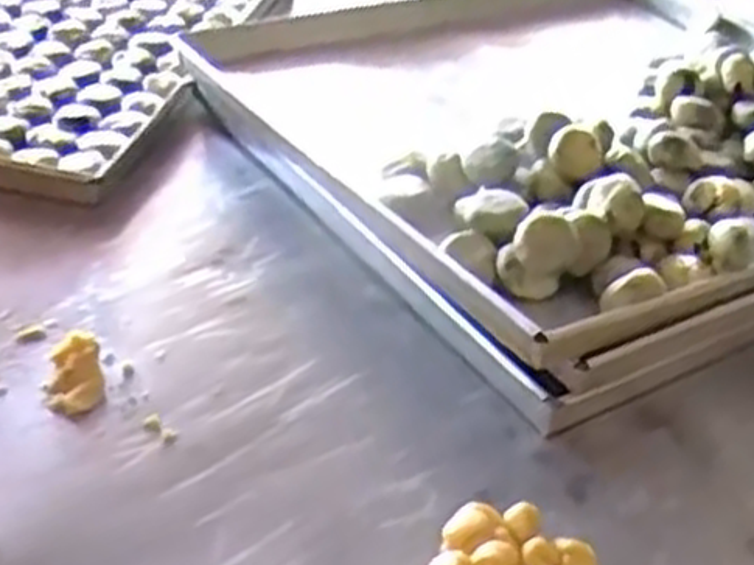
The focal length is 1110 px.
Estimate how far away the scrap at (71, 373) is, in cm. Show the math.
Opposite edges: (75, 330), (75, 417)
True size ≈ 5.2 cm
Size in the image = 417 - 330 = 87 px
Distance = focal length · true size / size in the image = 1110 · 5.2 / 87 = 66.3 cm
